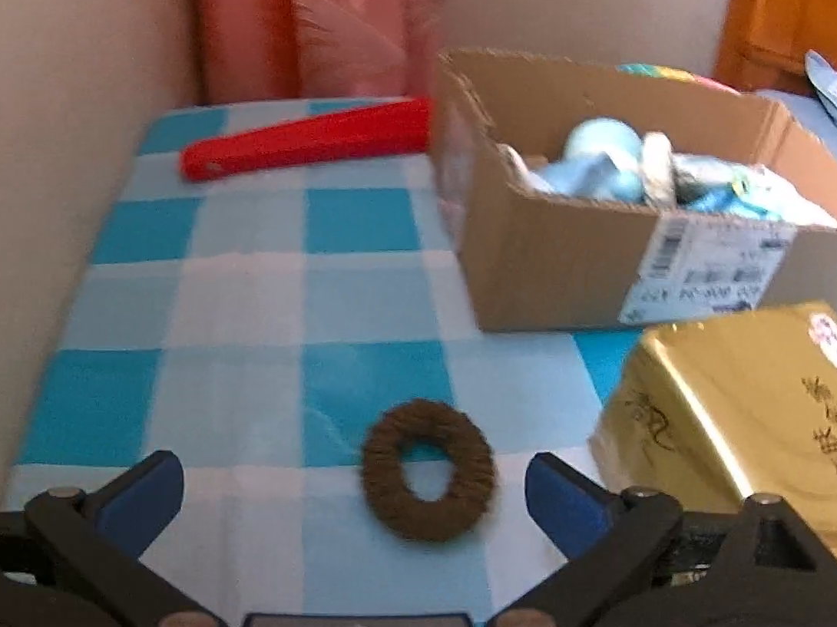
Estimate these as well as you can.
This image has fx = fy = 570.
Which way should the gold tissue pack be pushed to move it toward the middle of the photo, left or right?
=> Left.
On which side should I place a label so it stays clear of the gold tissue pack, left or right?
=> Left.
Suppose a cable pulls the gold tissue pack and the brown scrunchie toward the lens at the same speed. Does the gold tissue pack arrive first?
=> Yes.
